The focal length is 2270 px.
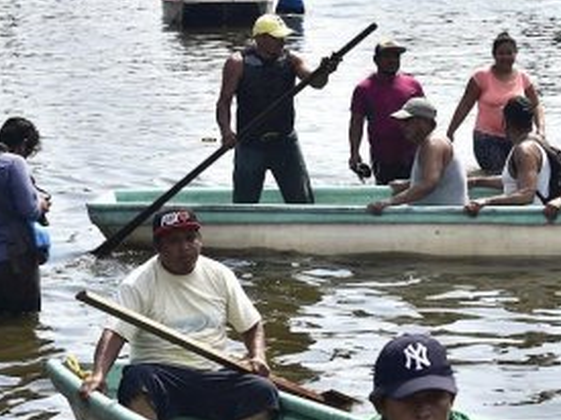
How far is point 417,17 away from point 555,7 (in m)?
3.07

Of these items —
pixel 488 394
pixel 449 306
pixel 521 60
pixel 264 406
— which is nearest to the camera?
pixel 264 406

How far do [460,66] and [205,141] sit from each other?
7.85 metres

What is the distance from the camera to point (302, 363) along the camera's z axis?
12.7 metres

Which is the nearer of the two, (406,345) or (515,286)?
(406,345)

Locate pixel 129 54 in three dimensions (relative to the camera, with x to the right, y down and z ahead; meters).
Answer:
(-2.13, -2.21, 32.22)

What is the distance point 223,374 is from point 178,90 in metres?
17.7

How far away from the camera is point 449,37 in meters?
33.7

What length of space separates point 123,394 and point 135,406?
0.09 metres

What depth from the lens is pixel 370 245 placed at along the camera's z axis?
1522cm

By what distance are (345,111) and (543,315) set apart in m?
11.3

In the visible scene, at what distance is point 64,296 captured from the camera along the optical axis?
14.6 meters

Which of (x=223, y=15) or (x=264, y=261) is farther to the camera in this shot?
(x=223, y=15)

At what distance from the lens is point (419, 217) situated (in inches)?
584

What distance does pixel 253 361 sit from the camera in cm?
959

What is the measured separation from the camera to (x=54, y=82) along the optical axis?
1121 inches

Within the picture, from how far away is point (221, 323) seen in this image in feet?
31.6

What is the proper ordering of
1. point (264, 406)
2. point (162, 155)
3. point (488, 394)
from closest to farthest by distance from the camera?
point (264, 406), point (488, 394), point (162, 155)

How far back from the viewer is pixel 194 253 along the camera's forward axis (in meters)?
9.48

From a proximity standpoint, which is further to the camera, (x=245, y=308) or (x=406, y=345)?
(x=245, y=308)

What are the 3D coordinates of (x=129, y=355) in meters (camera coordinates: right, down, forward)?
(-0.71, 0.68, 10.70)

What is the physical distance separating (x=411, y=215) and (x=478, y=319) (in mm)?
1451

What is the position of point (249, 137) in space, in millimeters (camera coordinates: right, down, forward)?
(-201, -476, 14954)
